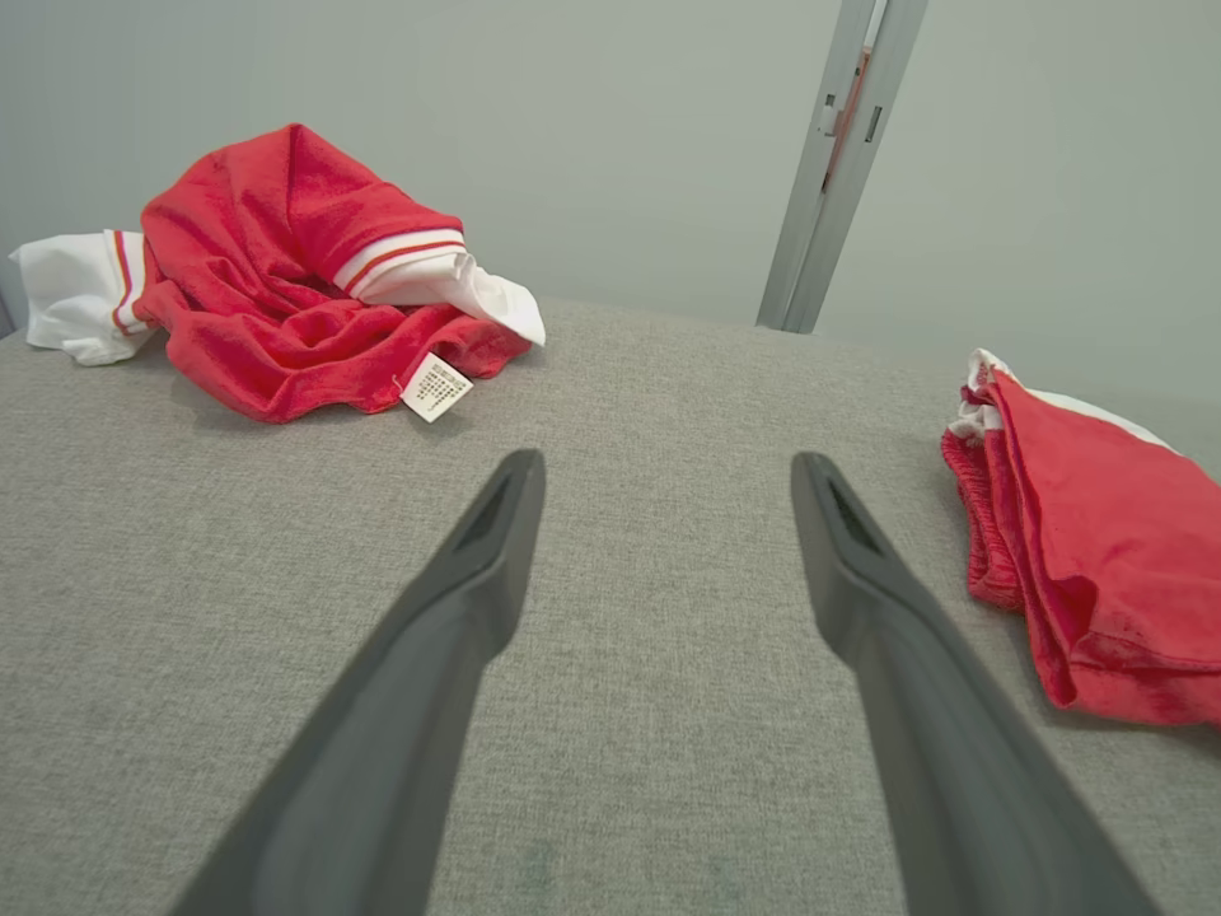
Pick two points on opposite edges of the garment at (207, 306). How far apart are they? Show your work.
True size ≈ 20.2 cm
Edges: (66, 351), (462, 228)
Size in the image = √((462 − 66)² + (351 − 228)²) = 415 px
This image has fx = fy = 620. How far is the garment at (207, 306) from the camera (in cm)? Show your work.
Distance from the camera = focal length × true size ÷ size in the image = 620 × 20.2 ÷ 415 = 30.2 cm
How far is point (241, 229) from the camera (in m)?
0.30
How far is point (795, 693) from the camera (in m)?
0.21
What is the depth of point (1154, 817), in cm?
19.1
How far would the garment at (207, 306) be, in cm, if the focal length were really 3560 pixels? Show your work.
Distance from the camera = focal length × true size ÷ size in the image = 3560 × 20.2 ÷ 415 = 173.3 cm
